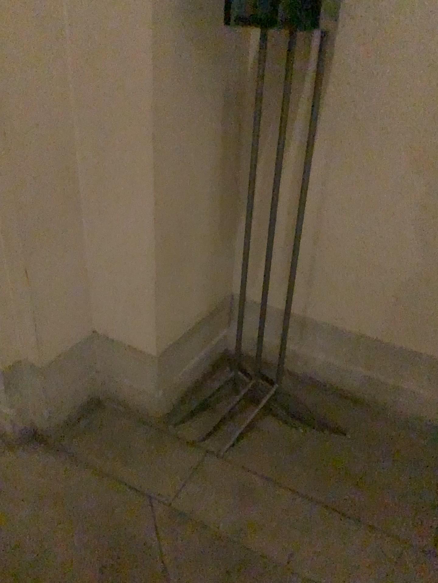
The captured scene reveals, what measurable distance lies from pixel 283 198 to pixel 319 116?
1.13 feet

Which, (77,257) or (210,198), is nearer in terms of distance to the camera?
(77,257)

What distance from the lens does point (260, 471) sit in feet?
5.66

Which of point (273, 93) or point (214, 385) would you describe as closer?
point (273, 93)

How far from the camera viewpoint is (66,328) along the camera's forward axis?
1731 millimetres

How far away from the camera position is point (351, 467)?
1766 mm

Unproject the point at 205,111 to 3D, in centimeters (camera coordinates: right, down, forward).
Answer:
(-4, -59, 163)

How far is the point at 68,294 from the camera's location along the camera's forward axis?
67.2 inches

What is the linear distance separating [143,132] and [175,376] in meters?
1.00

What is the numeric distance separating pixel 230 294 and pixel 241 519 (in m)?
0.96

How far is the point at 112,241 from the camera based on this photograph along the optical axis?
1.66m

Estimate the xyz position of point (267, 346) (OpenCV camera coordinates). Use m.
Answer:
(0.22, 0.28, 2.19)

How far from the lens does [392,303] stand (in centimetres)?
188

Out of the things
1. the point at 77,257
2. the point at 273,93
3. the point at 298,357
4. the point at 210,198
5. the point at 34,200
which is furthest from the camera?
the point at 298,357

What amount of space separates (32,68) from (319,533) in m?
1.62

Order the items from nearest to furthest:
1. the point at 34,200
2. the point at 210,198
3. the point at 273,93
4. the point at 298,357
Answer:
the point at 34,200 → the point at 273,93 → the point at 210,198 → the point at 298,357

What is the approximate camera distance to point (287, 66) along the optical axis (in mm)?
1665

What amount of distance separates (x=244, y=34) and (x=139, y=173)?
1.80ft

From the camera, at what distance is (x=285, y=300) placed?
70.2 inches

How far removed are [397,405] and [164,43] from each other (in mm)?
1638

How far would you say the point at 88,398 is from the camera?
1.97 meters

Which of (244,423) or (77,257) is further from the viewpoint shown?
(244,423)

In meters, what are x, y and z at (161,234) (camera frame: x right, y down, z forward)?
(-0.19, -0.17, 1.60)
